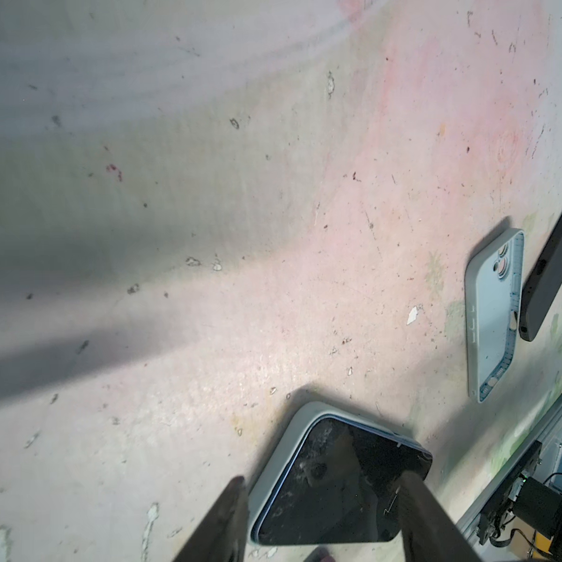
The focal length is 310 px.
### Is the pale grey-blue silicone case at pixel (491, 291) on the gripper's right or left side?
Pretty sure it's right.

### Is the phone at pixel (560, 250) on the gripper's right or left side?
Pretty sure it's right.

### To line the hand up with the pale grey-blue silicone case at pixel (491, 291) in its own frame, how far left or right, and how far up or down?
You'd move 6 inches right and 1 inch down.

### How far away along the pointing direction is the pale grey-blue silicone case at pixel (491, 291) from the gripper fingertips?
Approx. 8 inches.

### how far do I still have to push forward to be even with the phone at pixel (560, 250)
11 inches forward.

